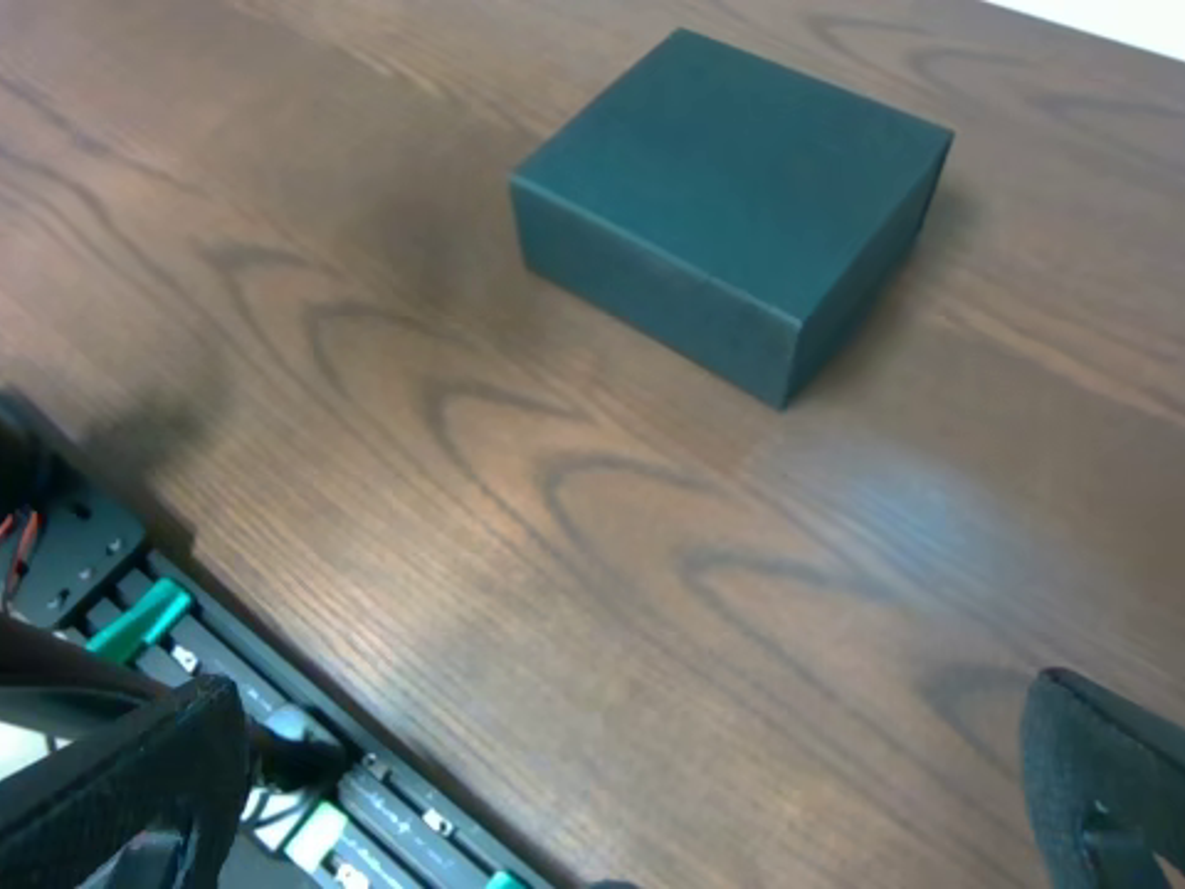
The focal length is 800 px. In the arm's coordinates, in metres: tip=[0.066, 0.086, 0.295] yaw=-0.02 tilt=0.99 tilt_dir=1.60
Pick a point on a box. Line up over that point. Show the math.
Box: at (724, 193)
Spot straight below the gripper: (671, 885)
Offset right in the image ≈ 0.039 m
Offset up in the image ≈ 0.340 m
Image right, in the arm's axes = (cos(yaw), sin(yaw)) = (cos(-0.02), sin(-0.02)) = (1.000, -0.020)
Image up, in the arm's axes = (-sin(yaw), cos(yaw)) = (0.020, 1.000)
Move = offset right × image right + offset up × image up = 0.039 × (1.000, -0.020) + 0.340 × (0.020, 1.000) = (0.046, 0.339) m
Goal = tip + move = (0.066, 0.086) + (0.046, 0.339) = (0.112, 0.425) m
Distance to move = √(0.046² + 0.339²) = 0.342 m
Lined up before moving (within 0.02 m)? 0.342 ≥ 0.02, so no
